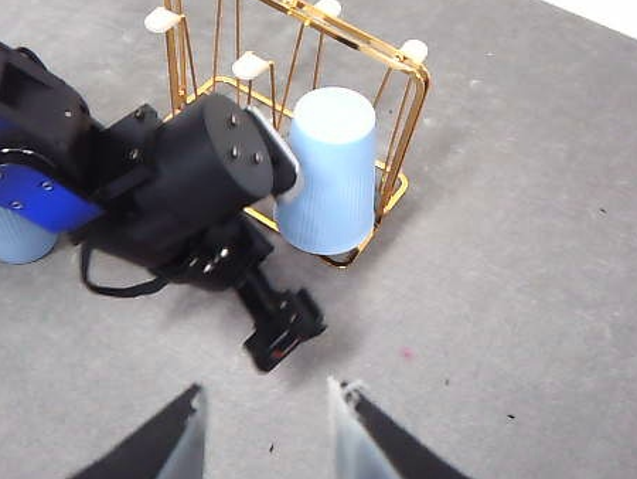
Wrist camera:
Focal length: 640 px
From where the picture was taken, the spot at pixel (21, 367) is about 45.4 cm away.
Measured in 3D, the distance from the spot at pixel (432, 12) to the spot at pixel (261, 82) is 23.8 cm.
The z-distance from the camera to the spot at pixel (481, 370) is 50.8 cm.
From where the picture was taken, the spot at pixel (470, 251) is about 57.3 cm away.
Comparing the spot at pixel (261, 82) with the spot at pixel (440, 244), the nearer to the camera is the spot at pixel (440, 244).
